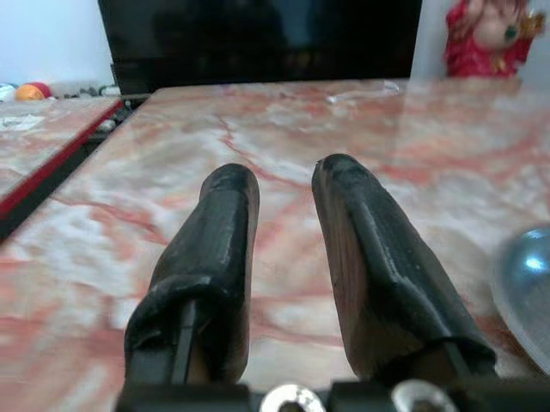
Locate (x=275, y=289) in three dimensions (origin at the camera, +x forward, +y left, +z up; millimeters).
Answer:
(247, -1, -64)

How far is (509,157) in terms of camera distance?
0.441m

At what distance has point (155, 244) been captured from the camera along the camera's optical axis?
30.0 centimetres

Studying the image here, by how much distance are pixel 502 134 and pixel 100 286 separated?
1.843ft

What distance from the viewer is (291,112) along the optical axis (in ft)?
2.041

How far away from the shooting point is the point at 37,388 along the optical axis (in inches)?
7.51

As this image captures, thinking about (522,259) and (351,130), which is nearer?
(522,259)

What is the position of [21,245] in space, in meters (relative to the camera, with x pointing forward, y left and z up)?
(0.301, 0.223, -0.040)

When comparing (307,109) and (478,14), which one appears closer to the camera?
(307,109)

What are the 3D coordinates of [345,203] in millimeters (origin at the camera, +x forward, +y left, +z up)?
(75, -16, -1)

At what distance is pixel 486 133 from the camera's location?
0.516 meters

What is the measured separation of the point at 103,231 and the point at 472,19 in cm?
120.1

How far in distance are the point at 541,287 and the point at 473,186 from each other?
0.165 metres

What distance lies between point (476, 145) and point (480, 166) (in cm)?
7.3

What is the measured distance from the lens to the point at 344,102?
2.228 feet

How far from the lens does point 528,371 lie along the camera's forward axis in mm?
186

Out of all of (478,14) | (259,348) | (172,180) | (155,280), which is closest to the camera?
(155,280)

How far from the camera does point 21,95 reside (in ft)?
4.042

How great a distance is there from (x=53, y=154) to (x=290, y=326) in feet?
1.559

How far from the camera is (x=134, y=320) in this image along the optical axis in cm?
6.9

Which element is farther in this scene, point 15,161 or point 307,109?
point 307,109

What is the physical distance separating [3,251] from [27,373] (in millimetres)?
145

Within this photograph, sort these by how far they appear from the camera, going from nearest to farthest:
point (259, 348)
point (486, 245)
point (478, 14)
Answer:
point (259, 348)
point (486, 245)
point (478, 14)
